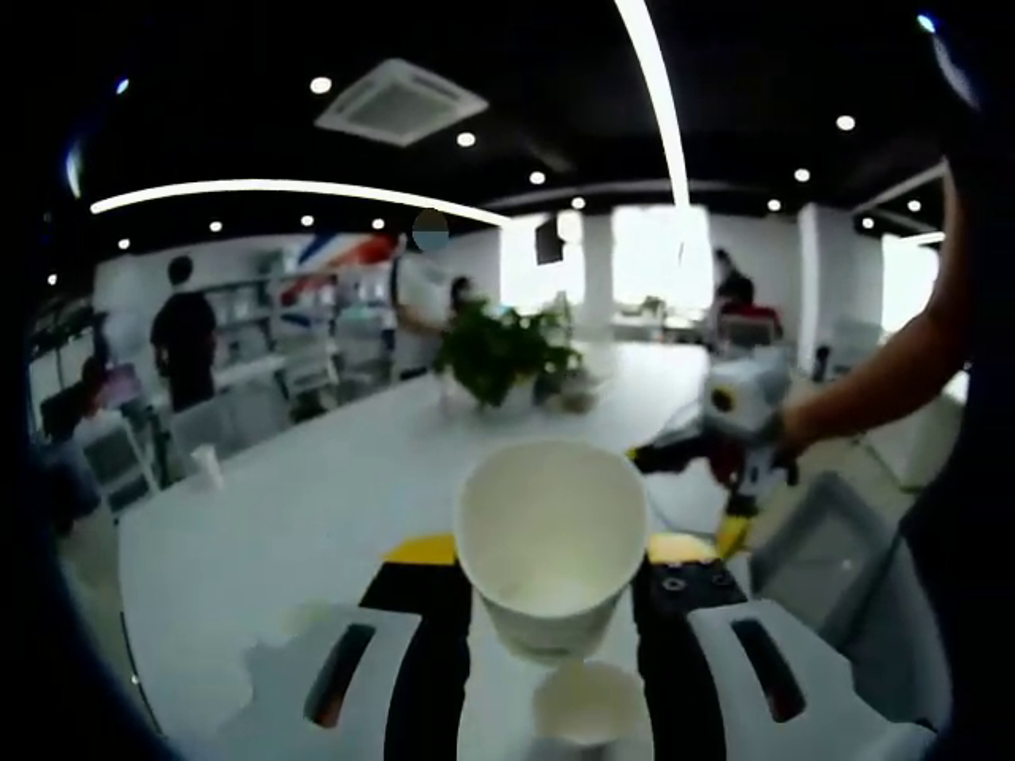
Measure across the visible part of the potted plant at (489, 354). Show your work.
True size ~ 38.4 cm
Edges: (439, 350), (580, 362)
Size in pixels = sqrt((580 - 439)**2 + (362 - 350)**2) = 142 px
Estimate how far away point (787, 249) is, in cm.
385.8
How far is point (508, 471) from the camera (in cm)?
11.2
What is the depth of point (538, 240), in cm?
227.7
